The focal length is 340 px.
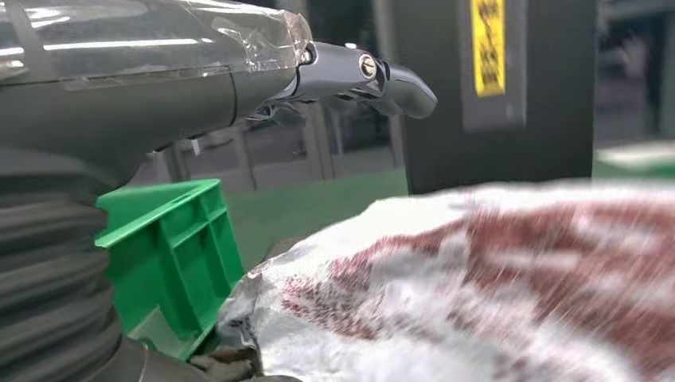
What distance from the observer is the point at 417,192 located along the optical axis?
0.29 m
